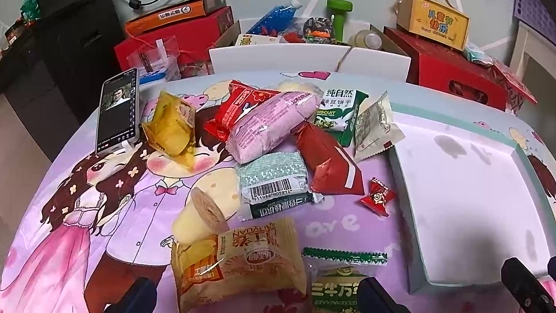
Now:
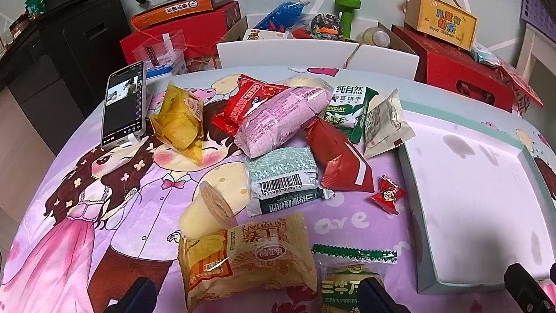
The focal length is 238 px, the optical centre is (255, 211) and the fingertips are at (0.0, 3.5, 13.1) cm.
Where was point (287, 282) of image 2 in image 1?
[277, 285]
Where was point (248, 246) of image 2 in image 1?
[238, 250]
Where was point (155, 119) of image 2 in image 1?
[147, 127]
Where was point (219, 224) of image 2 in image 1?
[210, 229]
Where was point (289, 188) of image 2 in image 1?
[279, 193]
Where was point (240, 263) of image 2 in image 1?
[230, 267]
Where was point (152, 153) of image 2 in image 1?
[146, 159]
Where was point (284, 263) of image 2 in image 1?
[273, 267]
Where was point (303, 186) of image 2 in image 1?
[292, 191]
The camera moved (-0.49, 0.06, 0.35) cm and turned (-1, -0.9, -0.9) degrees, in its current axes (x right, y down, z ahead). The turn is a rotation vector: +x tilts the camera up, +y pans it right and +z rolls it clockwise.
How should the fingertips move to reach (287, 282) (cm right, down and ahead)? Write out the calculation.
In image 1: (277, 285)
Lens distortion: small
With the camera's turn undone = (277, 285) rotated by (1, 0.9, 0.9) degrees = (280, 281)
Disparity in x = 280 - 287 = -7 px, too small to triangulate
Depth by eye ≈ 14.7 cm
Right of the camera ≈ 2.1 cm
Down from the camera ≈ 4.5 cm
Offset = (right, down, depth) - fingertips = (2.1, 4.5, 14.7) - (0.0, 3.5, 13.1) = (2.1, 1.0, 1.6) cm
Between the fingers? maybe
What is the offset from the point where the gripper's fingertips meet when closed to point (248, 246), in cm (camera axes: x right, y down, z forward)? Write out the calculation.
In image 1: (238, 250)
Lens distortion: small
With the camera's turn undone = (238, 250) rotated by (1, 0.9, 0.9) degrees = (241, 245)
Disparity in x = 241 - 248 = -7 px, too small to triangulate
Depth by eye ≈ 14.7 cm
Right of the camera = (x - centre x) * depth / focal length = (248 - 255) * 14.7 / 238 = -0.4 cm
Down from the camera = (y - centre y) * depth / focal length = (246 - 211) * 14.7 / 238 = 2.2 cm
Offset = (right, down, depth) - fingertips = (-0.4, 2.2, 14.7) - (0.0, 3.5, 13.1) = (-0.4, -1.3, 1.6) cm
Between the fingers? no
